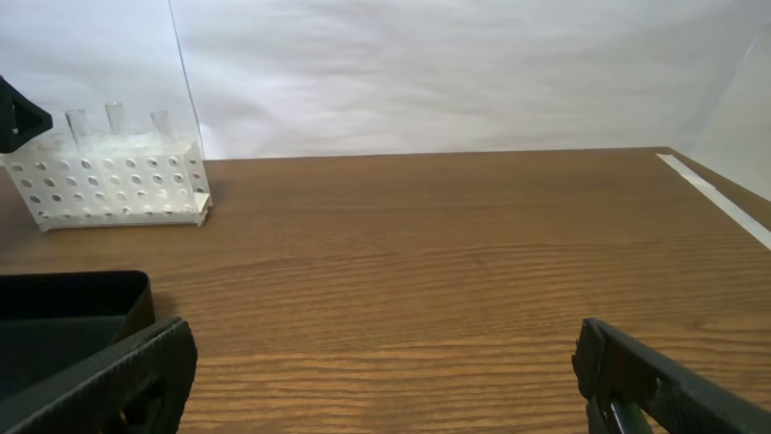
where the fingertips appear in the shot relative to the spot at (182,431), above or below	above
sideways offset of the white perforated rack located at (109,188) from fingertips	12.6 inches left
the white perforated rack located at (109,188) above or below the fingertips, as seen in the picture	above
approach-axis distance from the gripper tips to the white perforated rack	11.2 inches
